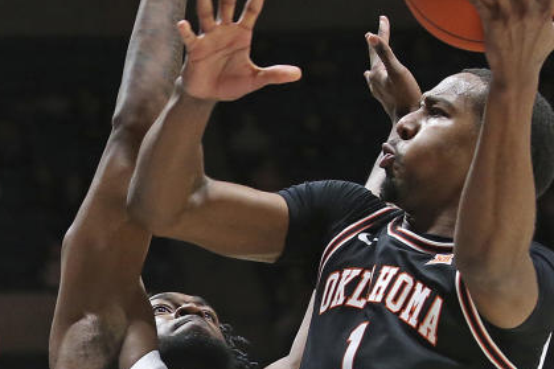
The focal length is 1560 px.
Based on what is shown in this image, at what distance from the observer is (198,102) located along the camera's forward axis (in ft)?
11.4

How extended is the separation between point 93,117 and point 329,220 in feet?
48.2

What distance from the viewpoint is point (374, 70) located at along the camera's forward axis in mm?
4378

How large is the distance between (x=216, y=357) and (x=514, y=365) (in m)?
0.92

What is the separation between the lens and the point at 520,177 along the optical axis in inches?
127

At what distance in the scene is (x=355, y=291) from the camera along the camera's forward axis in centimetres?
374

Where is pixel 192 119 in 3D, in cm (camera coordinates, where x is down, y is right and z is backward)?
(-15, -19, -350)

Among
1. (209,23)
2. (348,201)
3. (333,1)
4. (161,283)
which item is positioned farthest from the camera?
(333,1)

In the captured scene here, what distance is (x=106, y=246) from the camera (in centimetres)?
412

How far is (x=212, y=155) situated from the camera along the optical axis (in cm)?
1867

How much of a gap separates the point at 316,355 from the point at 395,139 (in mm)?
565

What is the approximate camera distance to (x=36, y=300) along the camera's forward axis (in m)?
16.2

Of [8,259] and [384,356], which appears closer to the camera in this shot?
[384,356]

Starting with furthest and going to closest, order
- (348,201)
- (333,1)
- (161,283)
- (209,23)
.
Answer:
(333,1) > (161,283) > (348,201) > (209,23)

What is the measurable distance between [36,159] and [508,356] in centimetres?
1510

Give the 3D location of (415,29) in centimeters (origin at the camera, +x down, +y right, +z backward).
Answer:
(-195, 175, -1965)

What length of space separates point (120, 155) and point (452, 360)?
3.59ft

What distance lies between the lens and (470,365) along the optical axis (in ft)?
11.6

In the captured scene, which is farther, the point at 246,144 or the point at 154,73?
the point at 246,144

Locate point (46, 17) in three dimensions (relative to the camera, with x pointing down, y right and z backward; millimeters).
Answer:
(-2094, -2892, -19690)

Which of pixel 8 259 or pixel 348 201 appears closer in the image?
pixel 348 201

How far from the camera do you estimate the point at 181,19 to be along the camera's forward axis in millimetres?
3939

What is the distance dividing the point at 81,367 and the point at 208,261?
13644 millimetres
